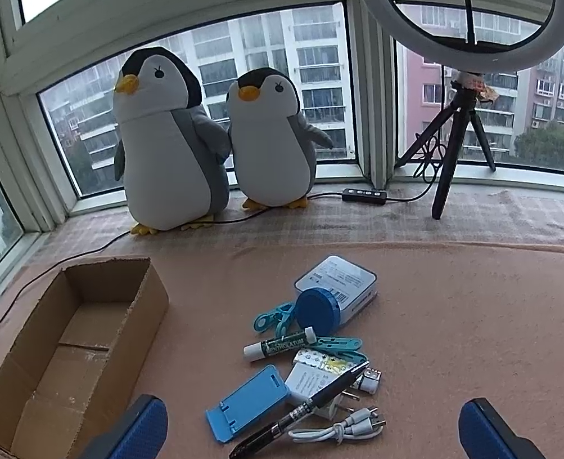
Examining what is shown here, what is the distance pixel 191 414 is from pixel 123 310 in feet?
0.622

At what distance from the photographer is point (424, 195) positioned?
1.743 feet

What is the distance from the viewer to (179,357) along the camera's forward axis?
1.116 ft

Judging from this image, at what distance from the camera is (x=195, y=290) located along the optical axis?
0.424 meters

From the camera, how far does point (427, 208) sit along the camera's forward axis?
19.69 inches

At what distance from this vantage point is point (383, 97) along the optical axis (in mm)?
480

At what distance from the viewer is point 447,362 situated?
0.278m

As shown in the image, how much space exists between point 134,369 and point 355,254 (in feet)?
0.966

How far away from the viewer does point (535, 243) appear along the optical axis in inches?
15.71

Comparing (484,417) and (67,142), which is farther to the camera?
(67,142)

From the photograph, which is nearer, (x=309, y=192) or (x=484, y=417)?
(x=484, y=417)

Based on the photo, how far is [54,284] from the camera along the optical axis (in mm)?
398

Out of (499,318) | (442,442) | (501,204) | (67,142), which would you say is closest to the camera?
(442,442)

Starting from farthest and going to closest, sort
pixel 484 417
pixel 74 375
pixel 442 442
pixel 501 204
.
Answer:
pixel 501 204 → pixel 74 375 → pixel 442 442 → pixel 484 417

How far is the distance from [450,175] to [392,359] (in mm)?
291

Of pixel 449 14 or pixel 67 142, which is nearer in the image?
pixel 449 14

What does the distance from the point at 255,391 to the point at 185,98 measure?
0.422 m

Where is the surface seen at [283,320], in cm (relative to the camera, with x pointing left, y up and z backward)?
(-0.1, -9.0, -33.8)

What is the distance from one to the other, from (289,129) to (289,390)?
35.1 centimetres

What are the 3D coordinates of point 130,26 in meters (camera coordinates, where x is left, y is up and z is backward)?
(0.246, 0.341, -0.457)

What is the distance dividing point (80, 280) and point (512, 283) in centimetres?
56.4

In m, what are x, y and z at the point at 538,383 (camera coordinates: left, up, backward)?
(-0.240, -0.132, -0.234)

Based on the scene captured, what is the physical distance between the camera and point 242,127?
49.0cm
